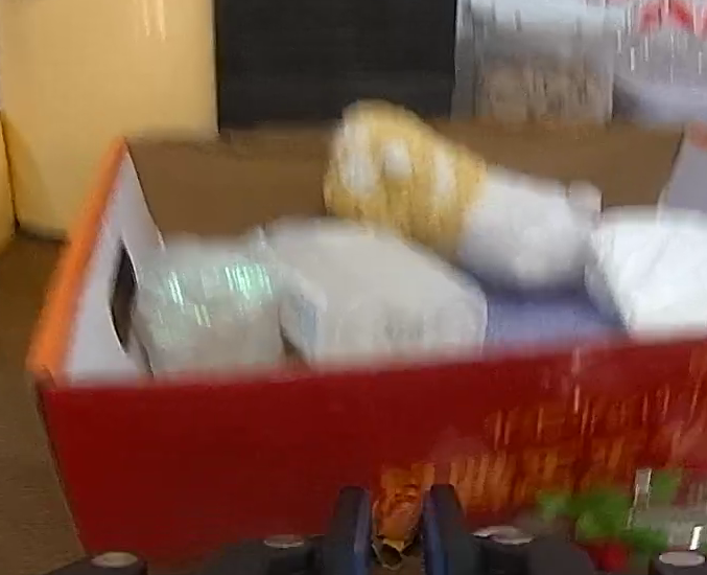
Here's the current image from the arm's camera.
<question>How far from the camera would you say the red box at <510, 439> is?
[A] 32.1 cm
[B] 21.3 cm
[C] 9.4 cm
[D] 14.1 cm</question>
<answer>B</answer>
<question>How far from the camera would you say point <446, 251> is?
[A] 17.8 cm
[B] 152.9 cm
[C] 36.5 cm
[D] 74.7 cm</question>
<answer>C</answer>
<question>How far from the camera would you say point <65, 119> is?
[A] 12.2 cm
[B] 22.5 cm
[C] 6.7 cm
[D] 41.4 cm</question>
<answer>D</answer>
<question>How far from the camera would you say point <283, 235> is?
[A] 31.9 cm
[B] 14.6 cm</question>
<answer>A</answer>
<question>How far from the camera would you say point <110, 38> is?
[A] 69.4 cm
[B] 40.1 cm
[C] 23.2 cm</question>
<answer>B</answer>
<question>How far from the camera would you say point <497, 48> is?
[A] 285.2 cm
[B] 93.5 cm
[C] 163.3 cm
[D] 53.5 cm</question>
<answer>D</answer>
